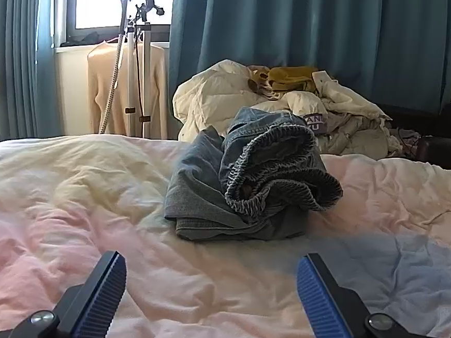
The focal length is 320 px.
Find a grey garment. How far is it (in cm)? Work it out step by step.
Position in the image: (254, 182)
Edge pixels: (175, 223), (316, 147)
Span in the image = sqrt((316 - 175)^2 + (223 - 147)^2) = 160 px
Actual span ≈ 21.2 cm
Depth = focal length * actual span / span in the image = 320 * 21.2 / 160 = 42.4 cm
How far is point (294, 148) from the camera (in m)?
0.417
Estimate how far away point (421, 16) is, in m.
1.368
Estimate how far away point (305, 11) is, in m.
1.409
